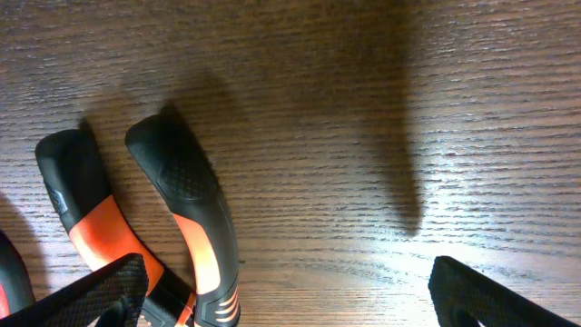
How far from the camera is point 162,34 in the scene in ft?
0.264

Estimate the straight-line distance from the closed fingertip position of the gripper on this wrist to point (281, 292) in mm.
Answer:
38

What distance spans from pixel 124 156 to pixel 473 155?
11.3 cm

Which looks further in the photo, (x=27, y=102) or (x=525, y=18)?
(x=27, y=102)

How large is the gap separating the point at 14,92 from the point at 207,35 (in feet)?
0.218

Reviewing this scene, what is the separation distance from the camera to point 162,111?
9.1 centimetres

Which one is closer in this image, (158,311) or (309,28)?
(309,28)

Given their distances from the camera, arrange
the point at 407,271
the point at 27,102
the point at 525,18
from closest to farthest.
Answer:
1. the point at 525,18
2. the point at 27,102
3. the point at 407,271

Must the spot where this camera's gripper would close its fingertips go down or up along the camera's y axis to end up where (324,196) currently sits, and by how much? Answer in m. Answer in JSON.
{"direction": "up", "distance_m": 0.023}

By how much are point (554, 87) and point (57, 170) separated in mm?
142

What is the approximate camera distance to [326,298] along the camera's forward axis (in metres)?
0.126

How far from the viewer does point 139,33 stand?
8.1 centimetres

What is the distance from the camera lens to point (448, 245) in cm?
10.8

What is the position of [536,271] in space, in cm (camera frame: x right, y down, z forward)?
(9.4, 4.1, 11.1)

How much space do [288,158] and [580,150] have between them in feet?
0.288

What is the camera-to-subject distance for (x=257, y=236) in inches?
4.41

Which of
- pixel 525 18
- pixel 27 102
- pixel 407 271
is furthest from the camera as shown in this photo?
pixel 407 271

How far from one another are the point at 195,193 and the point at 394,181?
0.063 metres

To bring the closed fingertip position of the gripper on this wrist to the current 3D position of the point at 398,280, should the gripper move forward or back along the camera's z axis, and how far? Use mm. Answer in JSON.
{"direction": "forward", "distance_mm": 23}

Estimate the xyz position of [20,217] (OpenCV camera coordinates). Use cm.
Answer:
(-10.7, 2.2, 11.7)

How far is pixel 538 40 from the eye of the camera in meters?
0.075

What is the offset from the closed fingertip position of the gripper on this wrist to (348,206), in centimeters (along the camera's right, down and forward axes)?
(2.1, -1.9, 0.8)

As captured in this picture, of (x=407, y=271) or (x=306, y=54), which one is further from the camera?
(x=407, y=271)

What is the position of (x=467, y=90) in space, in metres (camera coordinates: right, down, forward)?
(0.050, -0.020, 0.082)

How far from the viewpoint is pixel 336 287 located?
12.2 cm

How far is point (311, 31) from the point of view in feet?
0.254

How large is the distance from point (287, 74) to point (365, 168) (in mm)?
39
